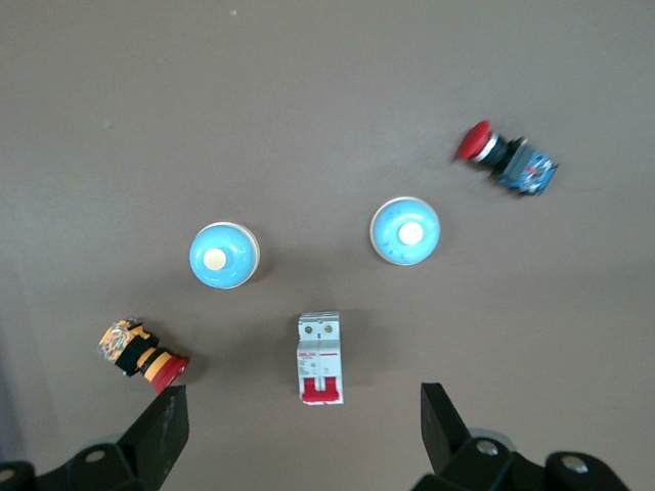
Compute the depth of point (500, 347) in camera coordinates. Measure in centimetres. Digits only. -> 39.0
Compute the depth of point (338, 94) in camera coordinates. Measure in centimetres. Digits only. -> 37.0
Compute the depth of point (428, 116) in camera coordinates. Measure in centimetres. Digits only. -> 37.0
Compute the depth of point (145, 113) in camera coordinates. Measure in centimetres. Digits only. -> 37.5
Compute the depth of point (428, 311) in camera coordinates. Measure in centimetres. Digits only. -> 38.9
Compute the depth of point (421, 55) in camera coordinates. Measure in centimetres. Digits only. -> 36.5
